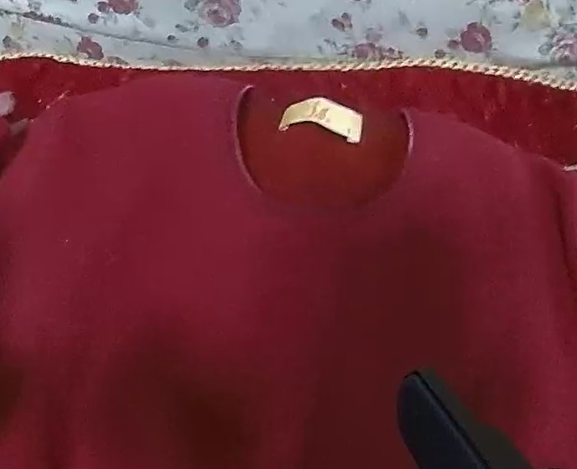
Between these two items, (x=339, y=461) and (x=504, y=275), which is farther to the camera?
(x=504, y=275)

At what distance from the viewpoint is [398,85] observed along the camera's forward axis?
0.339 metres

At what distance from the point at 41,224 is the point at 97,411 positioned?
0.102 metres

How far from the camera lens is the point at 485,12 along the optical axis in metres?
0.322

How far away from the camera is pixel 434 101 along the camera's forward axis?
1.082 feet

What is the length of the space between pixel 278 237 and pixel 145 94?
0.423 feet

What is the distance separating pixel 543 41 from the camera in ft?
1.071

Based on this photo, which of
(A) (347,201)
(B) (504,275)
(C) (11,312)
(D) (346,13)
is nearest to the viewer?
(C) (11,312)

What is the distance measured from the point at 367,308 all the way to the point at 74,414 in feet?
0.417

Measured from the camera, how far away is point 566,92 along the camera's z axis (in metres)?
0.338

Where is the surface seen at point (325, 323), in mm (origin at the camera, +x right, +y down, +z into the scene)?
(16, 37, 212)

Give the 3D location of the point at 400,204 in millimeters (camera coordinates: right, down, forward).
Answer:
(56, -14, 251)

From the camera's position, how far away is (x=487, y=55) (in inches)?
13.48

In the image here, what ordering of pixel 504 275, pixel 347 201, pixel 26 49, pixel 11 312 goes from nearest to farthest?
pixel 11 312 < pixel 504 275 < pixel 347 201 < pixel 26 49

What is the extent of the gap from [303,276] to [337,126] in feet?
0.351

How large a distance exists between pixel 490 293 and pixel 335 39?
217 millimetres

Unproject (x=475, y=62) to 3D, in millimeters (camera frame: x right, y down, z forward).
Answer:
(142, -122, 348)

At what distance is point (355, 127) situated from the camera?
0.297 metres

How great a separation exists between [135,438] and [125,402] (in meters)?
0.015

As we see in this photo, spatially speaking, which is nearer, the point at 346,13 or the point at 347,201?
the point at 347,201

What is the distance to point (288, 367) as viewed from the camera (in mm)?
200

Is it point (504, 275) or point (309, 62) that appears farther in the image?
point (309, 62)

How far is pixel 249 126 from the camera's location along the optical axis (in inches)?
11.44
